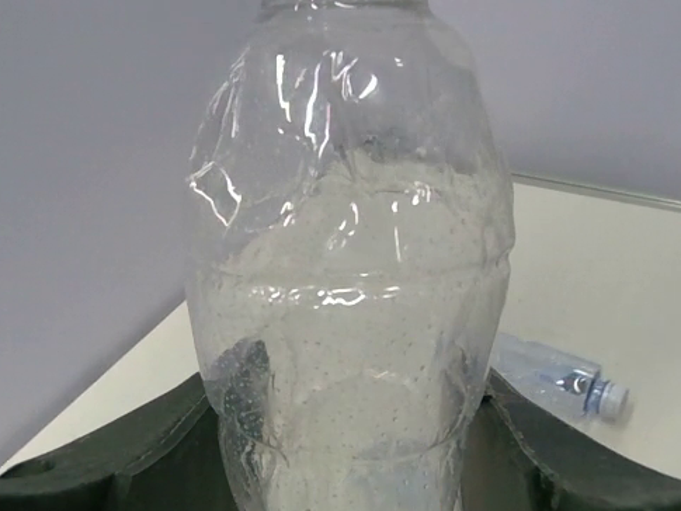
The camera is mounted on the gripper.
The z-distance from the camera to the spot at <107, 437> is 8.8cm.
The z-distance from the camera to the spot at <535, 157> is 92.8cm.
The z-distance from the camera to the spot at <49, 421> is 73.9cm.
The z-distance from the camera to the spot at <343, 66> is 7.9cm.
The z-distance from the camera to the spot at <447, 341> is 8.4cm.
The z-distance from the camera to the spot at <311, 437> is 8.3cm.
